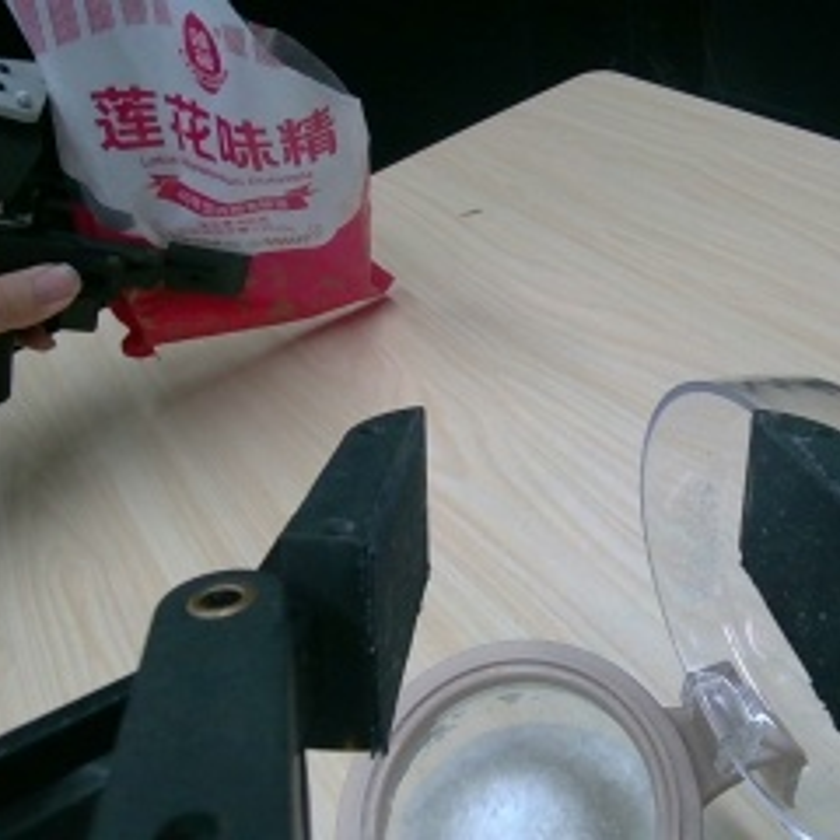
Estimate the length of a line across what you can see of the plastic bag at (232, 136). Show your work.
Physical size: about 12.2 cm
Edges: (83, 185), (349, 98)
Apparent size = sqrt((349 - 83)^2 + (185 - 98)^2) = 280 px
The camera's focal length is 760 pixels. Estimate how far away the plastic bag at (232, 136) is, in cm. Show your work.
Depth = focal length * physical size / apparent size = 760 * 12.2 / 280 = 33.1 cm
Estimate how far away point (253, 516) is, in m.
0.357
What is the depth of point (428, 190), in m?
0.549
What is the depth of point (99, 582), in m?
0.343
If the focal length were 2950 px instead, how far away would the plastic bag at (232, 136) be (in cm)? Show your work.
Depth = focal length * physical size / apparent size = 2950 * 12.2 / 280 = 128.5 cm
